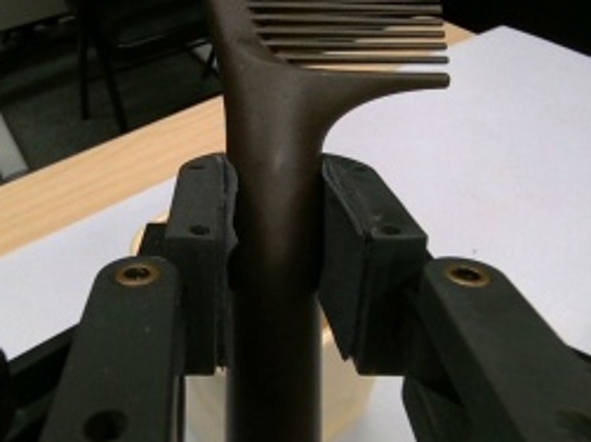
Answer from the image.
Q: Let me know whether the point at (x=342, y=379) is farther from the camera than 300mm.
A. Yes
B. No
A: B.
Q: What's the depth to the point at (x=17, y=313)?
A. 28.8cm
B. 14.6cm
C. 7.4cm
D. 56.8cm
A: A.
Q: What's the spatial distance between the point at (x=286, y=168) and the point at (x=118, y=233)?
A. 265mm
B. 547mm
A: A.
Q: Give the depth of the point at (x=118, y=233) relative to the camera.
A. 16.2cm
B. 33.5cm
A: B.
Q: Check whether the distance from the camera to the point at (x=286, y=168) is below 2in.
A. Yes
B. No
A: B.
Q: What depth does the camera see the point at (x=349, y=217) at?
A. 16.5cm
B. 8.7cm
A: B.
